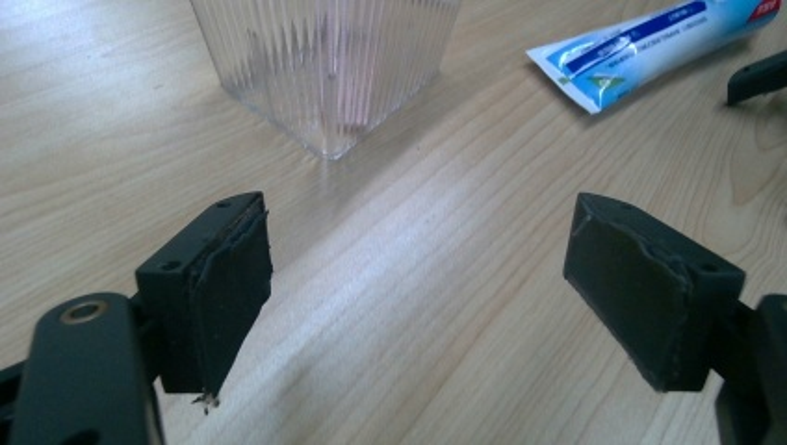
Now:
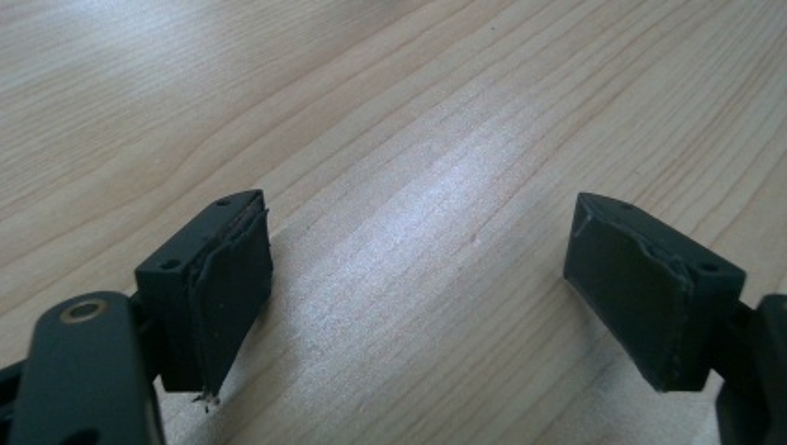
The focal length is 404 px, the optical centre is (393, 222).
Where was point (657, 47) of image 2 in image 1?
[553, 235]
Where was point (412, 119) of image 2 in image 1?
[363, 316]
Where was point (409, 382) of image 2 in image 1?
out of view
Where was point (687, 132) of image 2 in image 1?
[574, 315]
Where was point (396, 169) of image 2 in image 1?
[350, 367]
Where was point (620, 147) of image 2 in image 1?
[524, 333]
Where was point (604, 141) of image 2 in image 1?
[512, 328]
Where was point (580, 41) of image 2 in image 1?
[495, 232]
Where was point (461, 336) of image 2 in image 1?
out of view
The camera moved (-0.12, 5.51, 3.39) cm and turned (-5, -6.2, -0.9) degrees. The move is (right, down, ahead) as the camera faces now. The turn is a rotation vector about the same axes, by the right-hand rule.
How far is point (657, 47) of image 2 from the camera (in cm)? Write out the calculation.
Same point in image 1: (553, 235)
Lens distortion: small
Without the rotation = (553, 235) rotated by (5, 6.2, 0.9) degrees = (606, 202)
Parallax in y = 202 - 47 = 155 px
Pixels from centre = 202 - 222 = -20 px
Depth = (focal length · move down - pixels from centre · move ahead) / parallax = (404 · 5.51 - (-20) · 3.39) / 155 = (2226.04 - (-67.8)) / 155 = 2293.84 / 155 = 14.8 cm
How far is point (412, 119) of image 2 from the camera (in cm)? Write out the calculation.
Same point in image 1: (363, 316)
Lens distortion: small
Without the rotation = (363, 316) rotated by (5, 6.2, 0.9) degrees = (406, 279)
Parallax in y = 279 - 119 = 160 px
Pixels from centre = 279 - 222 = 57 px
Depth = (focal length · move down - pixels from centre · move ahead) / parallax = (404 · 5.51 - 57 · 3.39) / 160 = (2226.04 - 193.23) / 160 = 2032.81 / 160 = 12.7 cm
